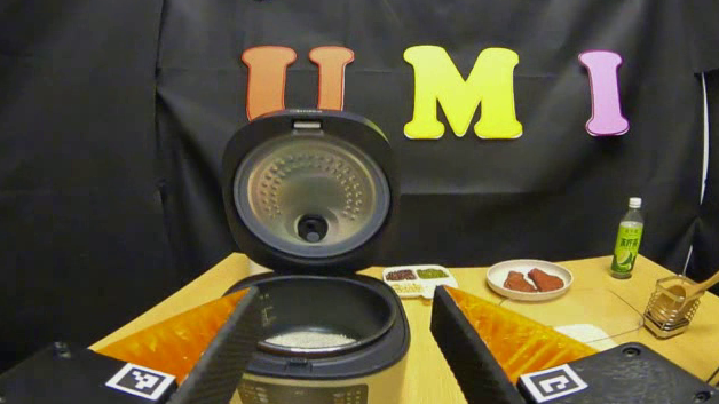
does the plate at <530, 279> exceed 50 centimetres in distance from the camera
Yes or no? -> yes
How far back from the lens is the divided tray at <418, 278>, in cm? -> about 81.1 centimetres
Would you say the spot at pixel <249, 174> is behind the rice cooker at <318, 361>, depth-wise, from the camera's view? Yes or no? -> yes
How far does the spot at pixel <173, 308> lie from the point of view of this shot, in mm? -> about 618 millimetres
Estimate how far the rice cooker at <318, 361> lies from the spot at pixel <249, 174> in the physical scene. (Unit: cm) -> about 26.3 centimetres
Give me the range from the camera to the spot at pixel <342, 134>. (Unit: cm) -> about 40.7 centimetres
